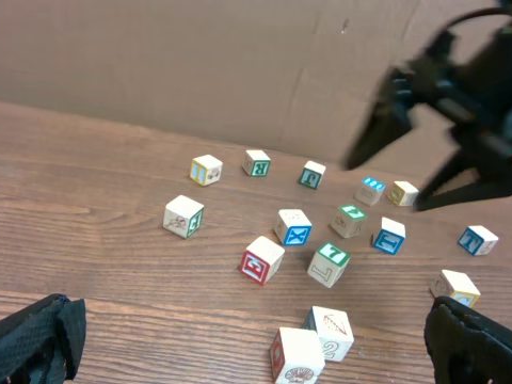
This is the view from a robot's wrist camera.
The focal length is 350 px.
Q: Look at the block located at (298, 361). Is the green-lettered cube located at (257, 160) farther from the camera than that, or closer?
(A) closer (B) farther
A: B
Q: In the image, does the pale wooden cube located at (325, 320) appear up or down from the green-lettered cube located at (257, 160)?
(A) down (B) up
A: A
Q: Choose right or left: which side of the block located at (298, 361) is the gripper on in the image?
(A) left (B) right
A: A
Q: Assuming the block located at (298, 361) stays put, should the yellow-faced cube located at (207, 165) be carried down or up in the picture to reach it?
(A) up (B) down
A: B
Q: Looking across the image horizontally, which side of the gripper fingers is the green-lettered cube located at (257, 160) on?
(A) right (B) left
A: A
Q: Judging by the picture, is the pale wooden cube located at (325, 320) right of the gripper or left of it?
(A) right (B) left
A: A
Q: The yellow-faced cube located at (207, 165) to the left of the fingertips?
(A) Yes (B) No
A: A
